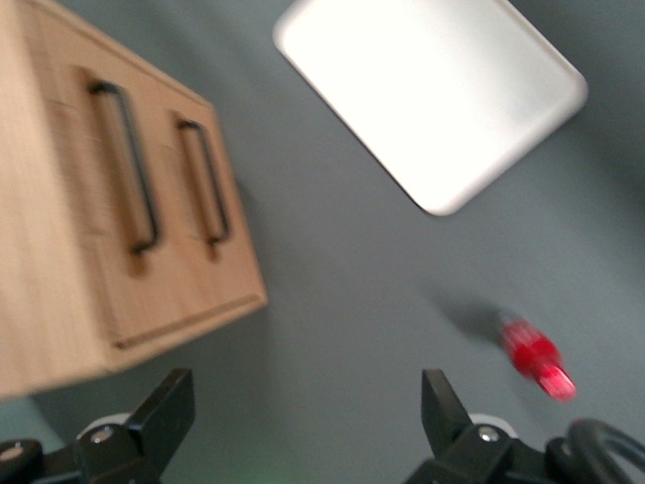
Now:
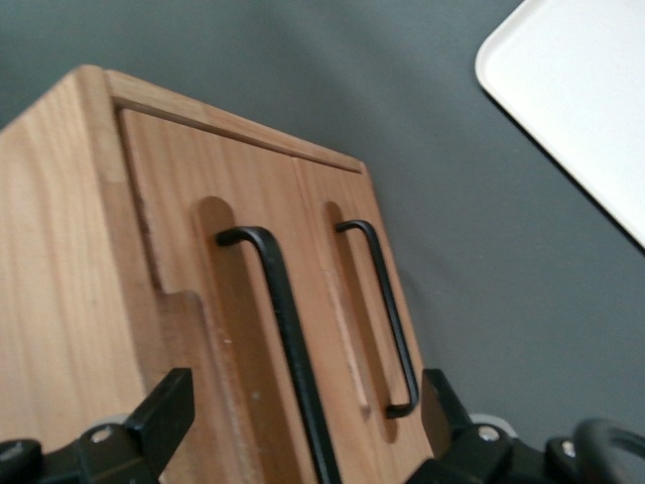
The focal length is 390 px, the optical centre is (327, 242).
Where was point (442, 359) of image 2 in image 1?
[266, 245]
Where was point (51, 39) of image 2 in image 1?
out of view
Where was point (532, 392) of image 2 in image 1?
[320, 260]
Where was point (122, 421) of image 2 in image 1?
on the gripper
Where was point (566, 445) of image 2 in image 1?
on the gripper
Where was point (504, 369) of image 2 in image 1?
[304, 247]
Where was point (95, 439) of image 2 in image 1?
on the gripper
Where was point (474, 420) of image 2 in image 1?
on the gripper
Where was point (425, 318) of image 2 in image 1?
[255, 218]
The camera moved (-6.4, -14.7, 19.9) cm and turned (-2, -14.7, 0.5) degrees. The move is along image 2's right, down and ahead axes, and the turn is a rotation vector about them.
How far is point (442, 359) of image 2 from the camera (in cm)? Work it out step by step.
Same point in image 1: (266, 245)
Lens distortion: small
With the camera's turn undone = (266, 245) rotated by (2, 14.7, -0.5) degrees = (367, 231)
Parallax in y = 231 - 359 = -128 px
Pixels from centre = 231 - 242 = -11 px
Depth = (focal length × move down - pixels from centre × move ahead) / parallax = (390 × (-14.7) - (-11) × 19.9) / (-128) = (-5733 - (-218.9)) / (-128) = -5514.1 / (-128) = 43.1 cm
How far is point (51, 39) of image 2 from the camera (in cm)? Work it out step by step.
Same point in image 1: out of view, so can't triangulate
Depth ≈ 71.3 cm
